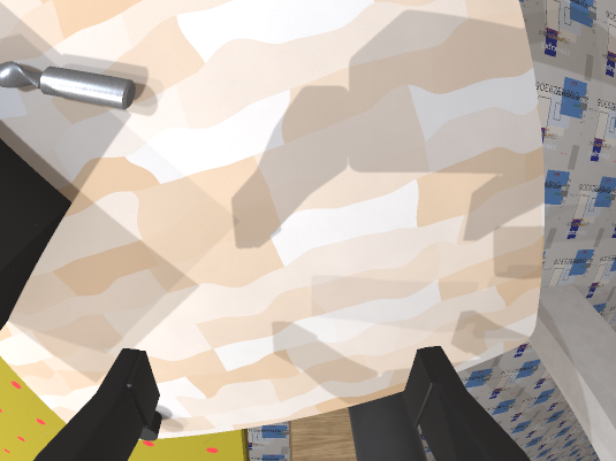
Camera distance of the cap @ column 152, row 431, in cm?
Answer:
about 19.9 centimeters
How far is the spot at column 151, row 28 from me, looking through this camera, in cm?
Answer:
about 11.3 centimeters
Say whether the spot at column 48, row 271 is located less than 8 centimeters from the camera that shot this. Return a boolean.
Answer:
false
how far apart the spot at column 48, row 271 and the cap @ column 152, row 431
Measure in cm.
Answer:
about 12.3 centimeters
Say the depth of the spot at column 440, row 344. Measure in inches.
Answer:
about 7.9 inches
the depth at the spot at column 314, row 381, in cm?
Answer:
about 20.5 centimeters
